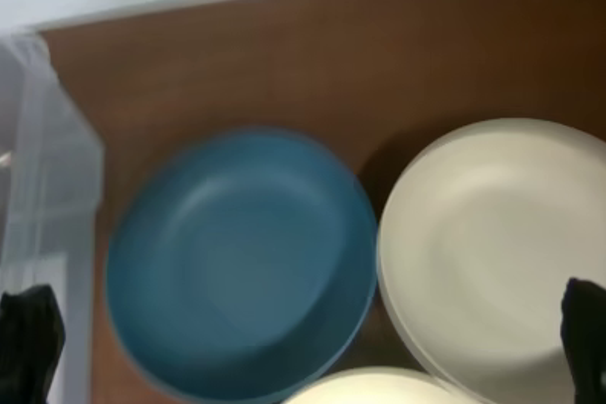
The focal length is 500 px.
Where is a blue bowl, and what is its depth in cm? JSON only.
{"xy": [241, 276], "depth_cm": 40.2}
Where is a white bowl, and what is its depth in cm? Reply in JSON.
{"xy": [527, 208], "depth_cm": 39.9}
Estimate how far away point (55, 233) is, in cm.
39.7
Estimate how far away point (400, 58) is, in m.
0.488
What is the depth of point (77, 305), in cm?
39.0
